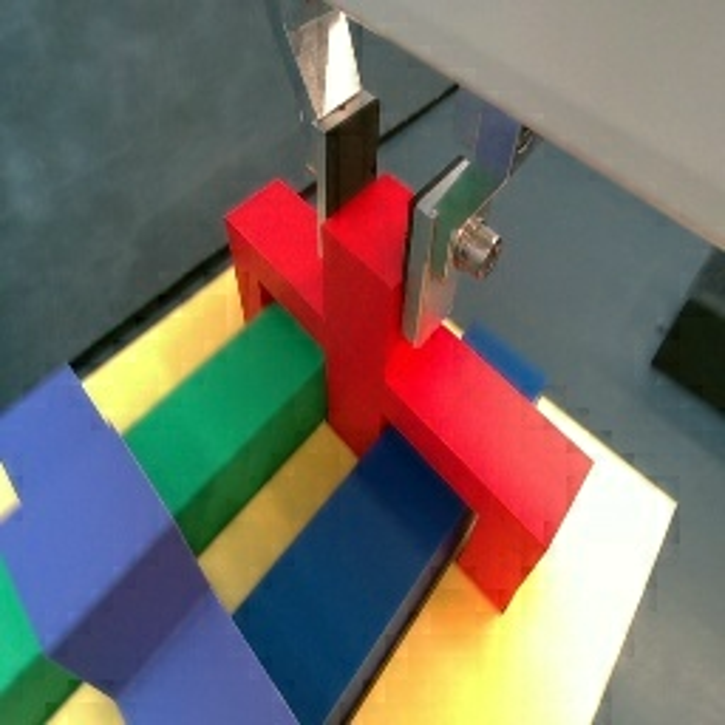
What's nearer the camera in this picture, point [191, 239] or point [414, 392]?
Answer: Point [414, 392].
Is point [463, 497] less than 20 cm from the camera? (yes/no)
Answer: Yes.
Point [222, 137] and point [389, 227]: which is further from the camera?
Answer: Point [222, 137].
nearer the camera? point [253, 49] or point [431, 573]
Answer: Point [431, 573].
